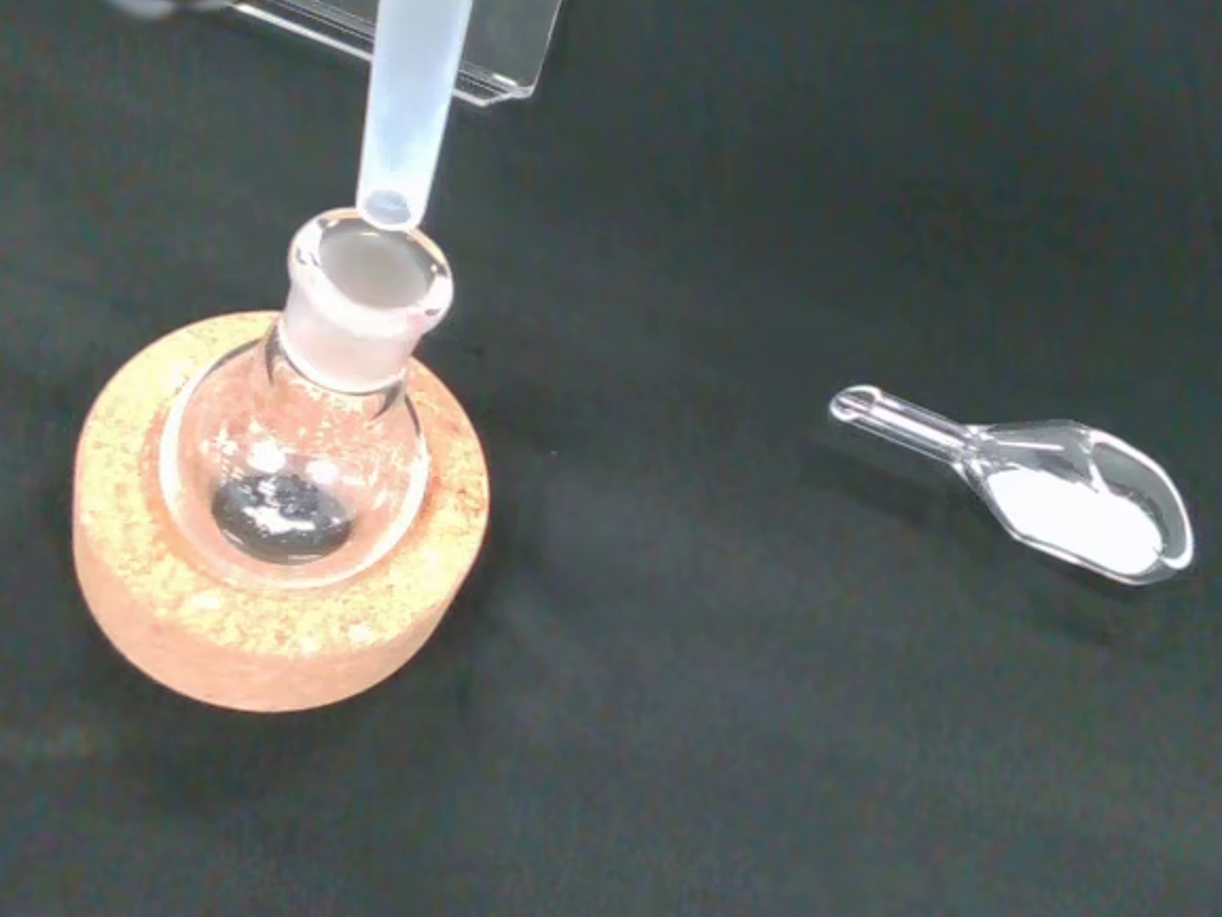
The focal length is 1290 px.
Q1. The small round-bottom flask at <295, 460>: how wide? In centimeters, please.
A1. It's about 4.3 cm across.

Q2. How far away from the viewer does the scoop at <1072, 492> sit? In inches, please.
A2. That's 14.2 in.

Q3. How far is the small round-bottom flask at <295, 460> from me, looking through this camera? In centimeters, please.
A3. The camera is 23.9 cm from the small round-bottom flask at <295, 460>.

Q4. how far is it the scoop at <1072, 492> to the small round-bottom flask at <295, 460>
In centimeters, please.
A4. 22.1 cm

